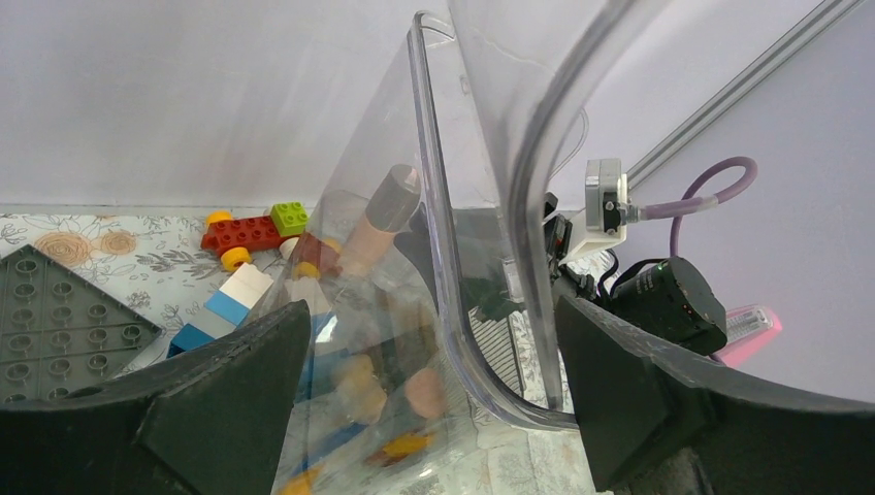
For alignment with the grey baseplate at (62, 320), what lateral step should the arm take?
left: 29.8 centimeters
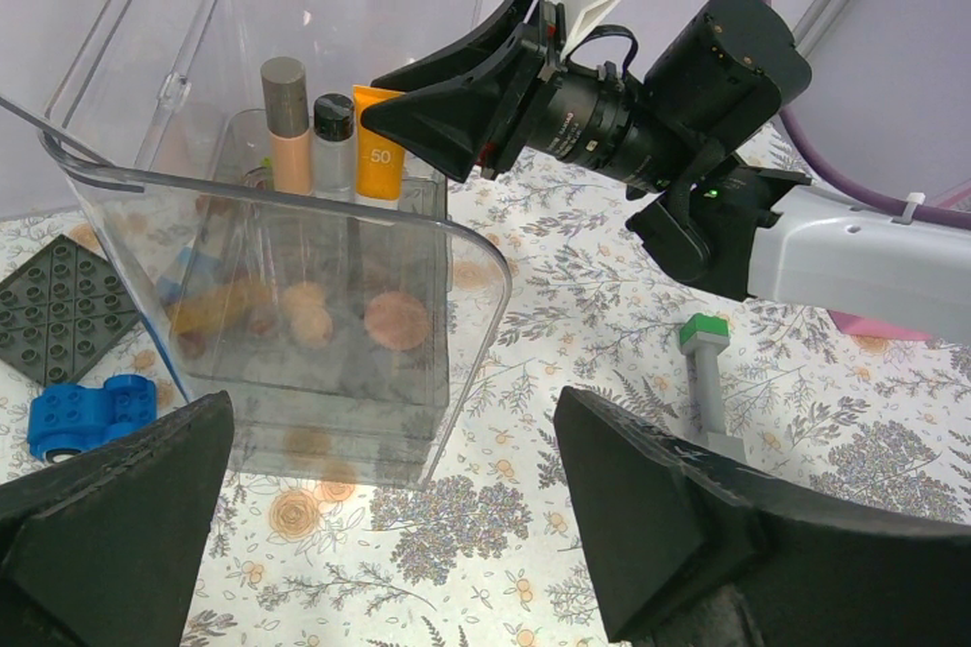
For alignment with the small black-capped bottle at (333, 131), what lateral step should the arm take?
left: 4.8 centimeters
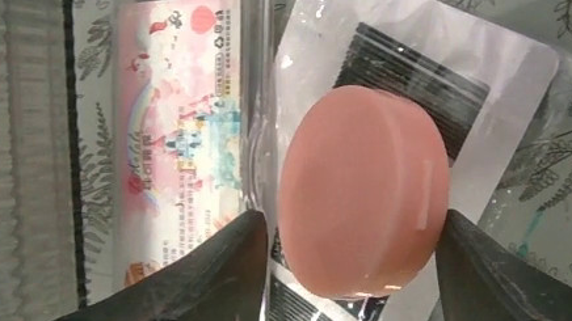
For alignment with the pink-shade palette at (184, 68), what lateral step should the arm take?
left: 5.3 centimeters
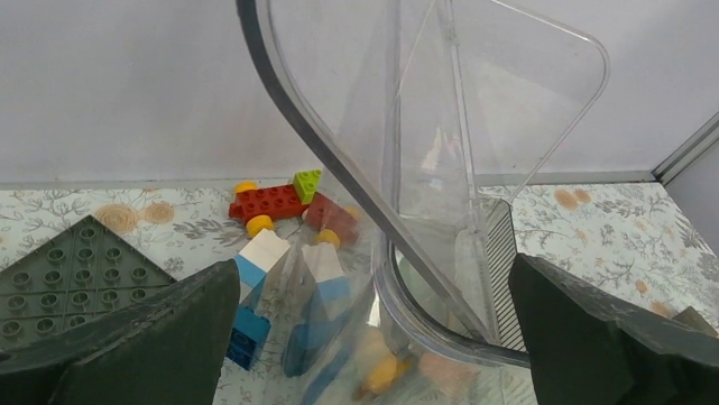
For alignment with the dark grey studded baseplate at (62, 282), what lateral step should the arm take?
left: 27.6 centimeters
